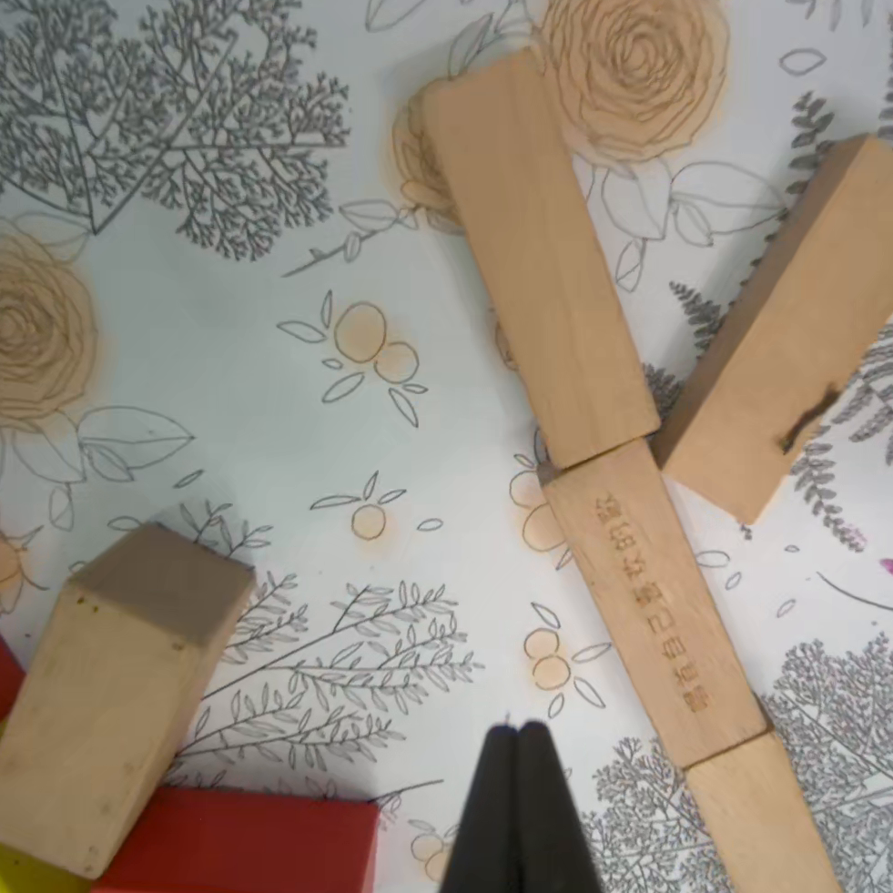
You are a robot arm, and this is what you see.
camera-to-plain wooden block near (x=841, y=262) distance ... 12.5 centimetres
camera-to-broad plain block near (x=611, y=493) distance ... 13.2 centimetres
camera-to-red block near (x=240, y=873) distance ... 13.8 centimetres
